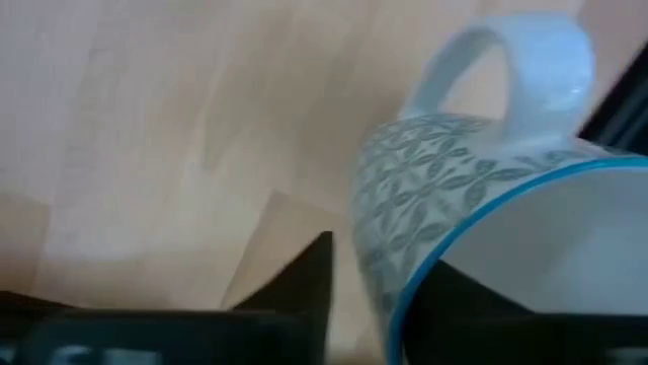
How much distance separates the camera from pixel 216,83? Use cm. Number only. 14.9
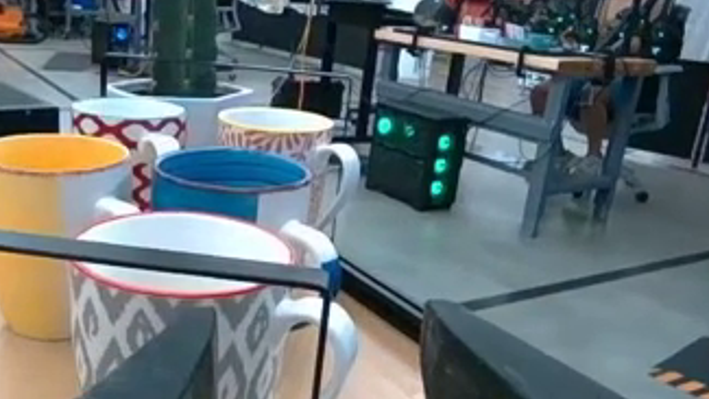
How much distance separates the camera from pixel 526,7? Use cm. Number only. 357.4
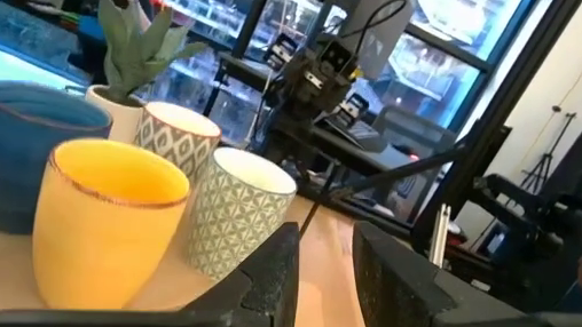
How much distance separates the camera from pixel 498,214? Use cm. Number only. 83.2
